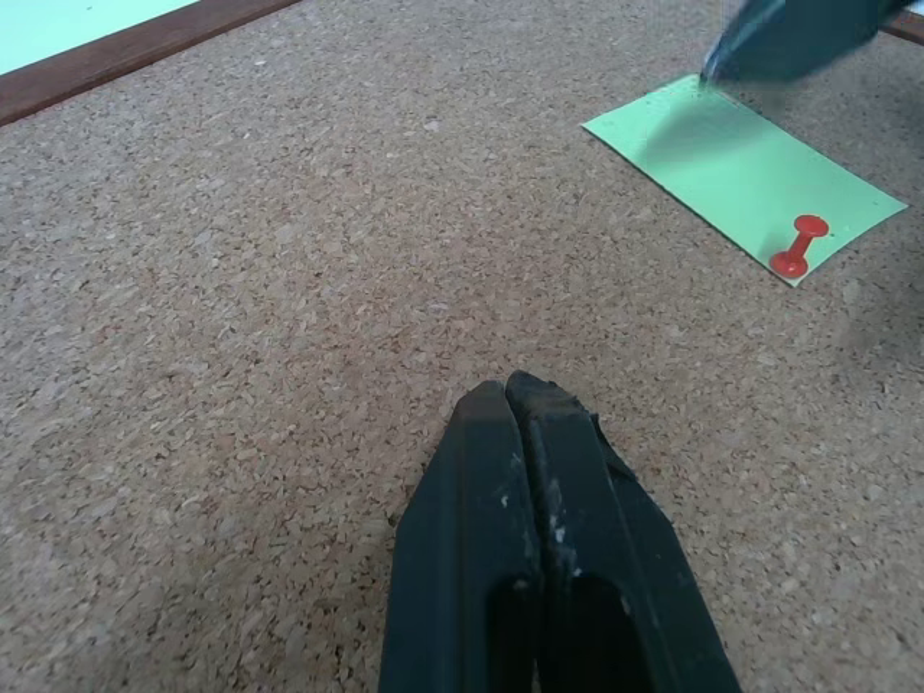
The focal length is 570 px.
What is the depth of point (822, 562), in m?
0.092
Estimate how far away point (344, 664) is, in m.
0.081
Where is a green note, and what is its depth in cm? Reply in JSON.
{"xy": [724, 159], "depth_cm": 15.2}
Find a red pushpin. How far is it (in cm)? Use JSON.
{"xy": [787, 263], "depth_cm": 12.9}
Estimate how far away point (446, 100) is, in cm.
16.1
